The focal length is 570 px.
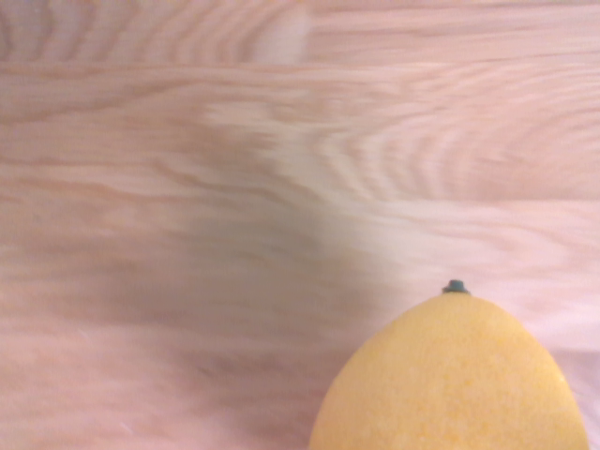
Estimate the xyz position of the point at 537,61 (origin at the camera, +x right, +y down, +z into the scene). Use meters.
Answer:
(0.088, -0.059, 0.214)

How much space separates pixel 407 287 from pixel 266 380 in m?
0.060

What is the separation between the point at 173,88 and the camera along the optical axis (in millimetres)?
212

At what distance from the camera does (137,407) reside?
0.653 feet

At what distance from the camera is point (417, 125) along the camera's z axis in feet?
0.693

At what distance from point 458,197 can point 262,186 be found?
0.072 m

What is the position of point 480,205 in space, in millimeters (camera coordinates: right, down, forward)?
(65, -5, 207)

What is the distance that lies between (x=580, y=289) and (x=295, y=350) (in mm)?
103

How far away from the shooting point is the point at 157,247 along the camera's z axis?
0.674 ft

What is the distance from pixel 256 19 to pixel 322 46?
0.089ft

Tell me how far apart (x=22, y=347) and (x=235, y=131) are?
0.352ft

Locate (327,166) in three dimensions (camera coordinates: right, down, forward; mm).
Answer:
(10, -20, 209)

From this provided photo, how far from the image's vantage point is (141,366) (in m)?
0.201

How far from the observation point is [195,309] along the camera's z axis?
20.3cm

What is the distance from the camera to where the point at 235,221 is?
207mm

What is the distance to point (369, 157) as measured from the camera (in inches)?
8.25

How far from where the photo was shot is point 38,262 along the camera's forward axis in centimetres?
20.5

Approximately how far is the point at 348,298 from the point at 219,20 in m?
0.115
